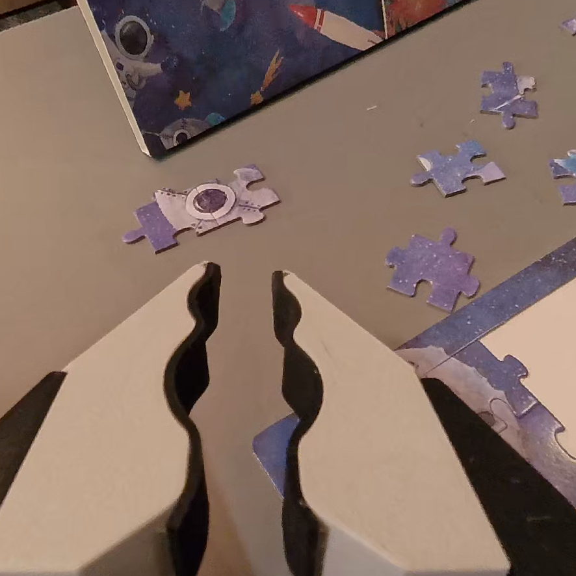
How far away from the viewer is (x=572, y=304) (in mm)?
216

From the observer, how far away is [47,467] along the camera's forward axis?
73 millimetres

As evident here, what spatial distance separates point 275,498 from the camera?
0.564 ft

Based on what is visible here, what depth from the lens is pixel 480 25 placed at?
0.320m

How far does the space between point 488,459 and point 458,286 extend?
14.8cm

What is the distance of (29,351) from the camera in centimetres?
20.1

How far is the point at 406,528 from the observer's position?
0.068 meters

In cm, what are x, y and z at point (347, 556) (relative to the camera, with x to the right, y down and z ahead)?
(0.8, 3.5, 6.6)

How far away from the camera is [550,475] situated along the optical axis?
178mm

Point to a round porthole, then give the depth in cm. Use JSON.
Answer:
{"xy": [205, 207], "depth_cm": 24.1}

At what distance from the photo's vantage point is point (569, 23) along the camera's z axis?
31.7 cm

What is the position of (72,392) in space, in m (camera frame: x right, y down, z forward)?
(-0.038, 0.019, 0.088)
